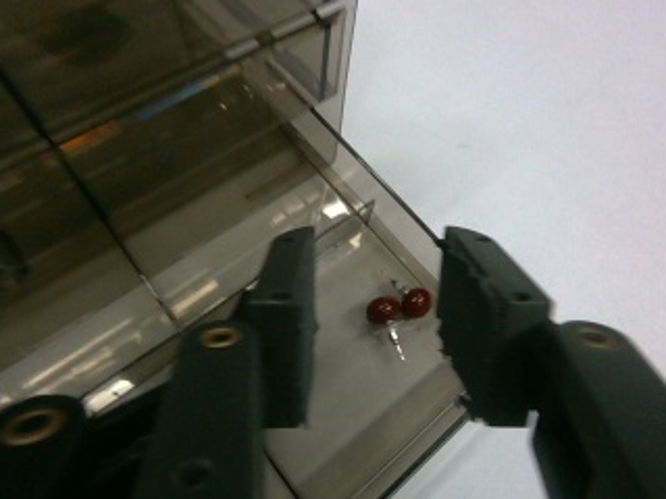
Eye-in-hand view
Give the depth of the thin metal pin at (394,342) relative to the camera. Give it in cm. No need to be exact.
15 cm or so.
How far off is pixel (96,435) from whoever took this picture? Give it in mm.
It's about 60 mm away.
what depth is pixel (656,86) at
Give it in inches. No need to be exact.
Somewhere near 8 in.
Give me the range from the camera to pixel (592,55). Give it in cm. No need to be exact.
The camera is 22 cm from pixel (592,55).
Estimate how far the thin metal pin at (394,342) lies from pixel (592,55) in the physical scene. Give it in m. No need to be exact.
The distance is about 0.18 m.
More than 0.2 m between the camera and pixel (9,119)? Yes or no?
no
